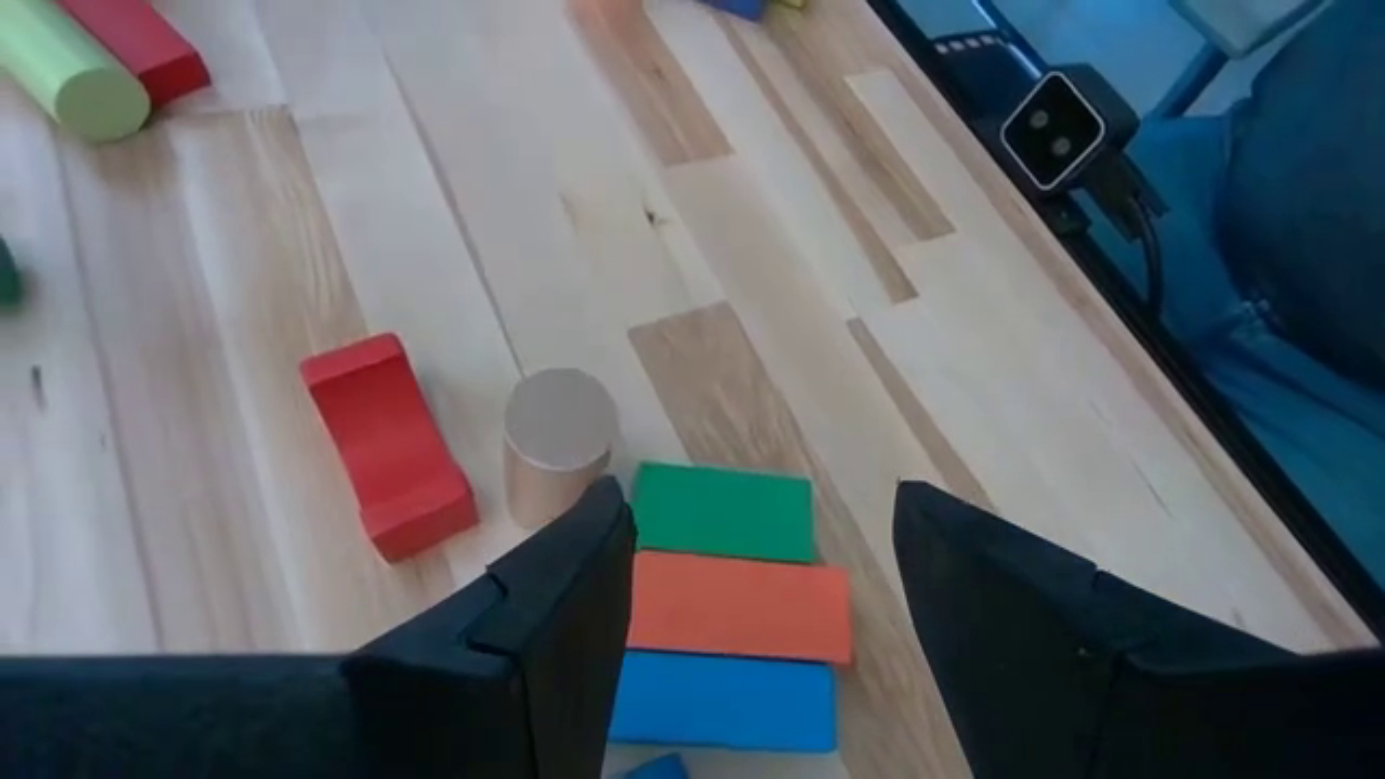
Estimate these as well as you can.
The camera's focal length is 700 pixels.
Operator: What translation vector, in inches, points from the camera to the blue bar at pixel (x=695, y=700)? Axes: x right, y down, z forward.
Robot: (0.0, 3.4, 7.9)
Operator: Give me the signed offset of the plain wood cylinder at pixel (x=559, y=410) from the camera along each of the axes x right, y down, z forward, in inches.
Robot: (-1.4, 0.1, 7.3)
